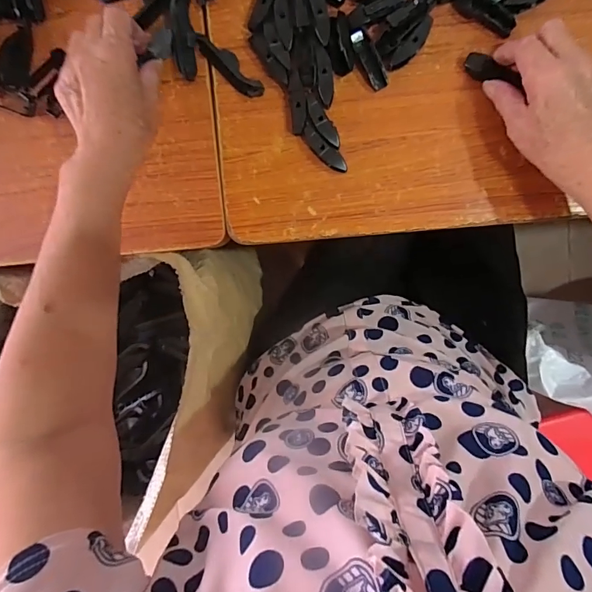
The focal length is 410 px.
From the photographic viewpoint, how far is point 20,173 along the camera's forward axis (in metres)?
0.409

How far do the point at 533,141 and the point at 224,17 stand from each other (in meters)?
0.291

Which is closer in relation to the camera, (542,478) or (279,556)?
(279,556)

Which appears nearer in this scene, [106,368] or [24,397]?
[24,397]

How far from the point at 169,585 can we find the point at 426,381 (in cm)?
22.4

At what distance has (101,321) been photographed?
0.328 m

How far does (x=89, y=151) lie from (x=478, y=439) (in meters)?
0.355

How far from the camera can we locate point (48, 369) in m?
0.293

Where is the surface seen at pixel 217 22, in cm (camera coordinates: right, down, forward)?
(-7.1, -25.2, 36.3)

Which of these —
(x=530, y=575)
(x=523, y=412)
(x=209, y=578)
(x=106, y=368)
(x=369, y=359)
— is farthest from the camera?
(x=523, y=412)

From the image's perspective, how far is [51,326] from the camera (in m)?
0.295

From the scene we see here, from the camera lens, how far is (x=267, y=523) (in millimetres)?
241

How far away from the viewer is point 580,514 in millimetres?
232

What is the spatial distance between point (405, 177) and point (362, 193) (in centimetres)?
4.3

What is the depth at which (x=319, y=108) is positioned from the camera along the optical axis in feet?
1.156

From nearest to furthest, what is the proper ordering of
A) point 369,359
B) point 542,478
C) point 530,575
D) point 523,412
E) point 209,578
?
point 530,575 < point 209,578 < point 542,478 < point 369,359 < point 523,412

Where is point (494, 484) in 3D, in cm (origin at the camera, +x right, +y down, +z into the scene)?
(11.6, 10.9, 24.1)

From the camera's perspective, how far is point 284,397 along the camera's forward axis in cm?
39.1

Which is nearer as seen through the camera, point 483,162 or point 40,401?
point 40,401

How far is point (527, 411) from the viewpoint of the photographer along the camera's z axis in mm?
448

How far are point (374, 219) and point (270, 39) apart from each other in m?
0.182

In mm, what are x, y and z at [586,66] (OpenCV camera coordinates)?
(215, -171, 284)

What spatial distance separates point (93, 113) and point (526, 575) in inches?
15.73
